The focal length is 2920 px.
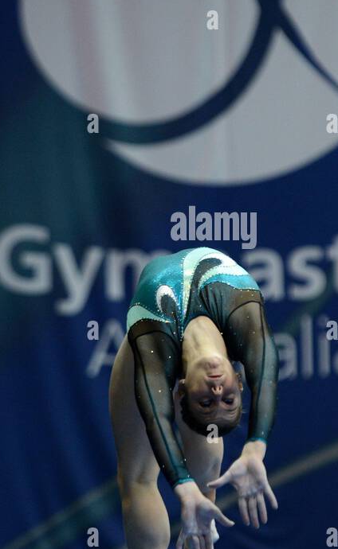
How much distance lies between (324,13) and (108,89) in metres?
1.14

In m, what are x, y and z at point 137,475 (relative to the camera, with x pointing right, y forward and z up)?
(-0.10, 9.07, -0.62)

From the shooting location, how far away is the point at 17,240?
14.4 meters

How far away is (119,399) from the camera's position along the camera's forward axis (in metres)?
8.90

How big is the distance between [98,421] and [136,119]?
151 cm

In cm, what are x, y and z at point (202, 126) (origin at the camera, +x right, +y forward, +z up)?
(17, 1456, 74)

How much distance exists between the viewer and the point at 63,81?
1451 centimetres

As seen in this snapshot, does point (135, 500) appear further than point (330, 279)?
No

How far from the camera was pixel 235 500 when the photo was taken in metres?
14.3

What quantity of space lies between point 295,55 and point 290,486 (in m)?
2.15

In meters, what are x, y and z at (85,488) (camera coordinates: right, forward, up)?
(-0.41, 14.37, -1.05)

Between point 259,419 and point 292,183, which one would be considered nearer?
point 259,419

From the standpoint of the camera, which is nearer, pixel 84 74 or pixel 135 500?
pixel 135 500

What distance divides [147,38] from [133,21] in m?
0.11

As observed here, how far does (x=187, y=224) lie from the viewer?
1439cm

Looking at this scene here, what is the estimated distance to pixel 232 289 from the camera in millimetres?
8311

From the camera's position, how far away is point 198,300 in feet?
27.2

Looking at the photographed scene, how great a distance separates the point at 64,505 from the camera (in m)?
14.4

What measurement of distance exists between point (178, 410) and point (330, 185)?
20.2ft

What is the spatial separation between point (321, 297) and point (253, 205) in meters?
0.57

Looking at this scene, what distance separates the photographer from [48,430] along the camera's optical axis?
1438 cm
